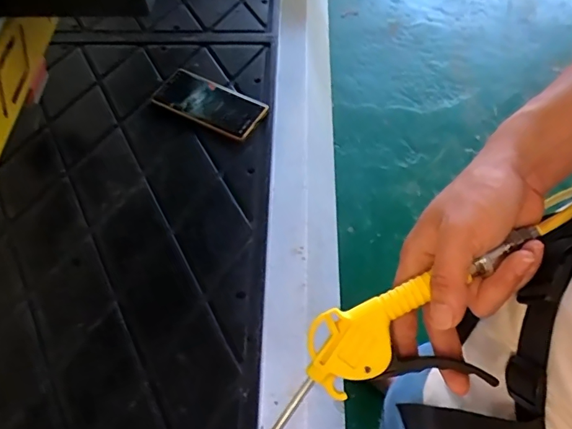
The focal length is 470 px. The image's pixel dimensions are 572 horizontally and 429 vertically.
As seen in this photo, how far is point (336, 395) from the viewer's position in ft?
1.070

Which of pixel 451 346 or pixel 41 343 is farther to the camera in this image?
pixel 41 343

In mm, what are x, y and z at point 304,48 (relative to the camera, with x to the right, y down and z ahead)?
(35, -314, 886)

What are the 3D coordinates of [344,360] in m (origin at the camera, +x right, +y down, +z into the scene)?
(0.040, 0.100, 0.319)

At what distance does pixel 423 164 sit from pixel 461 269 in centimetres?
149.4

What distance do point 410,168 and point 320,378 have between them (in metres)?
1.496

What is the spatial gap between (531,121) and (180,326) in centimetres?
39.9

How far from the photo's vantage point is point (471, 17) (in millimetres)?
2161

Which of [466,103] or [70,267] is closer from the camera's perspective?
[70,267]

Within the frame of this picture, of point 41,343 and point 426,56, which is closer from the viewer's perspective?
point 41,343

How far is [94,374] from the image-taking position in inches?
19.38

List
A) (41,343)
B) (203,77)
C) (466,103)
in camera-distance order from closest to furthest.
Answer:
(41,343) < (203,77) < (466,103)

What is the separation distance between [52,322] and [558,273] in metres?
0.497

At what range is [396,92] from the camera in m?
1.858

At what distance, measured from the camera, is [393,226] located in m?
1.572

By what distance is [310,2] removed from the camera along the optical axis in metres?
0.938

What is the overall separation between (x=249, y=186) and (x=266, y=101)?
0.154m

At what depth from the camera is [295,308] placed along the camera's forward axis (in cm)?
56.6

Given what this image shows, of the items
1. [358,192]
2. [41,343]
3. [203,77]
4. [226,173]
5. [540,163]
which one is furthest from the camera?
[358,192]

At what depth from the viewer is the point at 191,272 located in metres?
0.555

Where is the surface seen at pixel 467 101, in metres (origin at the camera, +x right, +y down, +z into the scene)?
(0.736, -0.460, 1.894)

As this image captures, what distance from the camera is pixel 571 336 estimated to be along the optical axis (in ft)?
0.941

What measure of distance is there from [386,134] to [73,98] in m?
1.306
